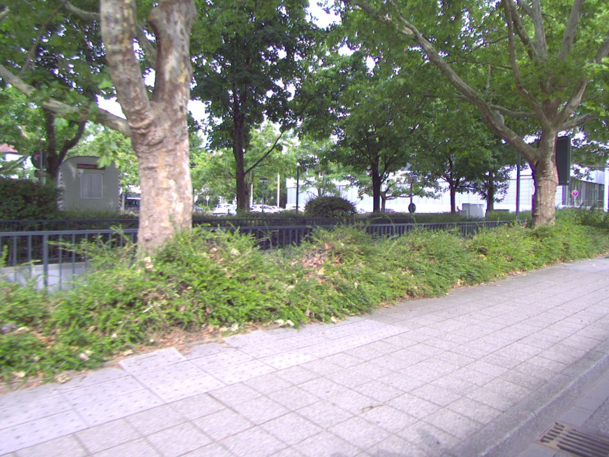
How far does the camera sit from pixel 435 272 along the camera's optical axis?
7.36 m

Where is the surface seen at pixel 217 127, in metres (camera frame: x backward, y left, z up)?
(-21.77, 4.31, 4.82)

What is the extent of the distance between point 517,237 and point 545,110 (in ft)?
17.1

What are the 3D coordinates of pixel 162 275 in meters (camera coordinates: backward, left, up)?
(-4.36, 1.40, -0.44)

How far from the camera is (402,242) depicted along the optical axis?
8527mm

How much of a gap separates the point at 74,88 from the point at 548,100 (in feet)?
42.1

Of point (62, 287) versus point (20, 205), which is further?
point (20, 205)

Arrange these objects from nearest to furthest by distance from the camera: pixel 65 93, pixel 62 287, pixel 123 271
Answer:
pixel 123 271
pixel 62 287
pixel 65 93

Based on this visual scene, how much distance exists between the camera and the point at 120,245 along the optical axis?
4.87 metres

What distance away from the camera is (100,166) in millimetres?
4863

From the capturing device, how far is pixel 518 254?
977cm

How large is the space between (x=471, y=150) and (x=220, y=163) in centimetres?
1530

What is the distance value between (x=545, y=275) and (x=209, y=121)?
52.5 ft

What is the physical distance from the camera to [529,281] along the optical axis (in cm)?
865

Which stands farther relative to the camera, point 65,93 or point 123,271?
point 65,93

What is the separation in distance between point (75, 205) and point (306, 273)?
24.9 feet

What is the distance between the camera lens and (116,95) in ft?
14.4

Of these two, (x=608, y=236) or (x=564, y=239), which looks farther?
(x=608, y=236)

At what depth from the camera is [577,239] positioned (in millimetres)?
12108

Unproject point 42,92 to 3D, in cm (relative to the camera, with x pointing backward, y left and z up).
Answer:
(-479, 290, 145)

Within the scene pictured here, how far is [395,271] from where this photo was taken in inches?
273

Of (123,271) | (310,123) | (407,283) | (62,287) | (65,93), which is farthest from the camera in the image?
(310,123)

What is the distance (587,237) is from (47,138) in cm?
1600
